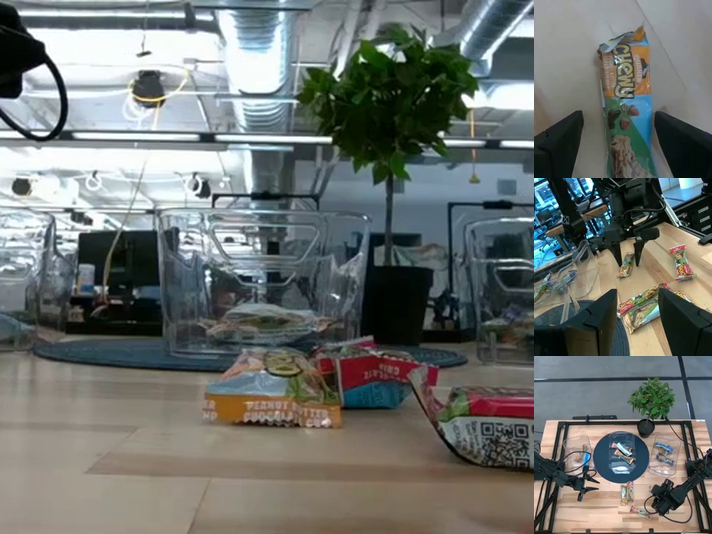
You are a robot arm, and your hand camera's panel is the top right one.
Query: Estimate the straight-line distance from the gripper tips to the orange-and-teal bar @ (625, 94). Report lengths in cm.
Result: about 2.0 cm
